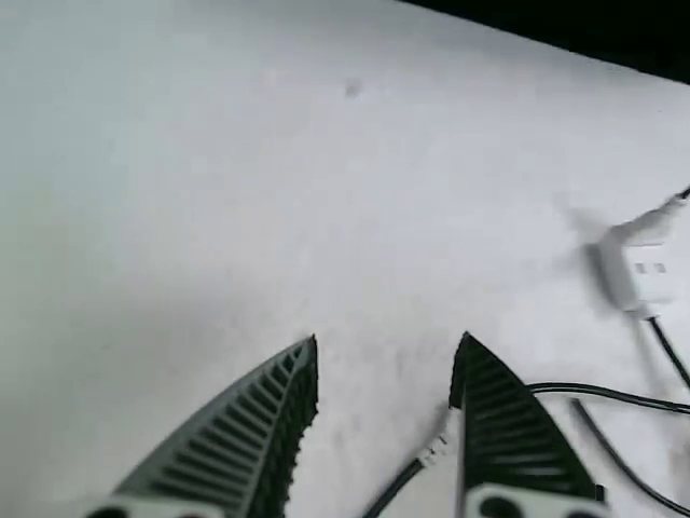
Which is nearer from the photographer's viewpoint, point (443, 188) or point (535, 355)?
point (535, 355)

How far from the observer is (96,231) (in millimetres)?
277

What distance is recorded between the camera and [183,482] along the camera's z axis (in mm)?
81

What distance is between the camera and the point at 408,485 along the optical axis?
0.741ft

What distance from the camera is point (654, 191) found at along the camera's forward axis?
32.2 centimetres

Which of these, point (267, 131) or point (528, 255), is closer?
point (528, 255)

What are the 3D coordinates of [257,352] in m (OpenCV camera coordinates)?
(-0.046, 0.047, 0.250)

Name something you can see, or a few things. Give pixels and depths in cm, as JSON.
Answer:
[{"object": "white connector", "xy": [636, 269], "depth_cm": 26.9}]

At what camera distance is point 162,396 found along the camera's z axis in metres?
0.237

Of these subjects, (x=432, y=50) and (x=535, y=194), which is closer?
(x=535, y=194)

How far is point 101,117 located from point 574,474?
335 mm

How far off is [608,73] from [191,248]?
33.4 cm

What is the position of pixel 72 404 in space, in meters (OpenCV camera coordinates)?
(-0.129, 0.068, 0.232)

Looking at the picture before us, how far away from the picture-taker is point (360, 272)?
0.277m

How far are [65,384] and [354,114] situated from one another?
9.28 inches

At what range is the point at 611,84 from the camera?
368 mm

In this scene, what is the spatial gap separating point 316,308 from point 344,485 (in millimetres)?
88

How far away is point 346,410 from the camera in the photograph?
0.787 feet
